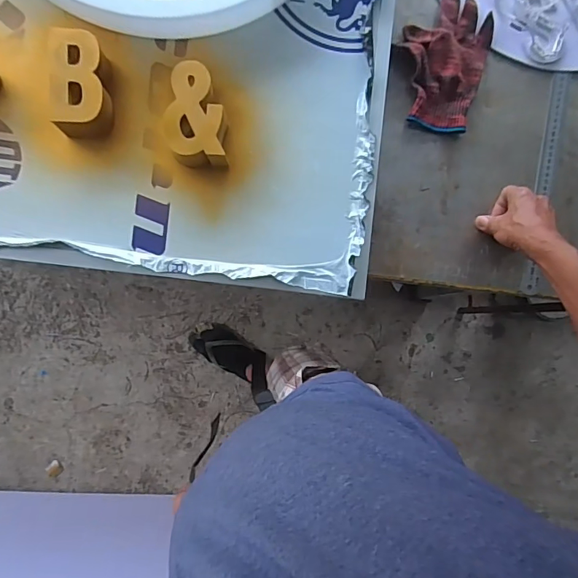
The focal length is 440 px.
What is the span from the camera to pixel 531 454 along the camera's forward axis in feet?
4.402

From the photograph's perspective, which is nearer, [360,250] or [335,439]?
[335,439]

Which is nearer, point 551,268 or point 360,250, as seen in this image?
point 551,268

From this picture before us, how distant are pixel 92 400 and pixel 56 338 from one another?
20.7 centimetres

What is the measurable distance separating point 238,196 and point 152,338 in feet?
2.851

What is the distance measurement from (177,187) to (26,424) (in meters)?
1.087

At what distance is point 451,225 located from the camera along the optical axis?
24.75 inches

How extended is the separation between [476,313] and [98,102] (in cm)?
116.1

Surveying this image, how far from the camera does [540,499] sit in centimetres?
135.7

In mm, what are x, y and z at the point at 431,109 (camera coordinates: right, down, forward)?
(200, -248, 629)

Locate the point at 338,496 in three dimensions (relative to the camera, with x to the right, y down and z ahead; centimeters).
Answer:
(3.1, 12.9, 26.4)

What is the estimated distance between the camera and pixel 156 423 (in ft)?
4.380

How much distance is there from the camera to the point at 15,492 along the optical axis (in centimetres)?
129.6

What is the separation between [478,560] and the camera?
0.176 meters

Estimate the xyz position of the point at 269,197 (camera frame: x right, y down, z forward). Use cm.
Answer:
(-2.5, -12.0, 60.8)

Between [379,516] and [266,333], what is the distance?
1145mm

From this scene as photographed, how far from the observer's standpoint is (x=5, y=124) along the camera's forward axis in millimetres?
597

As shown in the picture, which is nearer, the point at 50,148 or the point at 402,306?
the point at 50,148

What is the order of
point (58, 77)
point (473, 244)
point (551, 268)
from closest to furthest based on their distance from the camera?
1. point (551, 268)
2. point (58, 77)
3. point (473, 244)

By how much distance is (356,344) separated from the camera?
1.382 m

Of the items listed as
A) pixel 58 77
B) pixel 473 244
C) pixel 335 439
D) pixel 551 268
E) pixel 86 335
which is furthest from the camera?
pixel 86 335

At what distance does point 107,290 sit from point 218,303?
32.6 centimetres

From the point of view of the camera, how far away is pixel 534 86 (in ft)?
2.112
